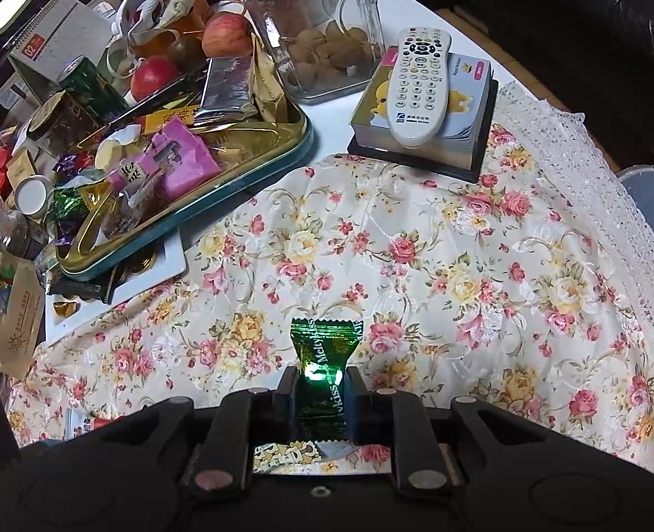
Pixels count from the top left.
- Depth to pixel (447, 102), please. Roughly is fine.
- 263mm
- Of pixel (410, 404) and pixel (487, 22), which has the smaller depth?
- Pixel (410, 404)
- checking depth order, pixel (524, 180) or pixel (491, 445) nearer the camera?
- Pixel (491, 445)
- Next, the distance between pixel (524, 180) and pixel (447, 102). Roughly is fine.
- 96mm
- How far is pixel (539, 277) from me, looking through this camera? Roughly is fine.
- 252mm
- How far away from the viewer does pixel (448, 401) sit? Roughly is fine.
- 229mm
